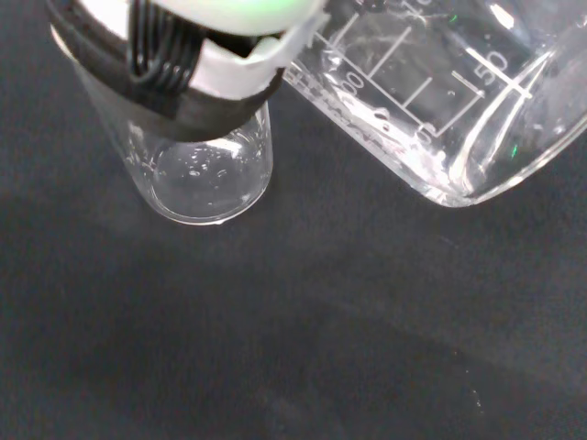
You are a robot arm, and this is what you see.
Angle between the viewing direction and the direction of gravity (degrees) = 29°
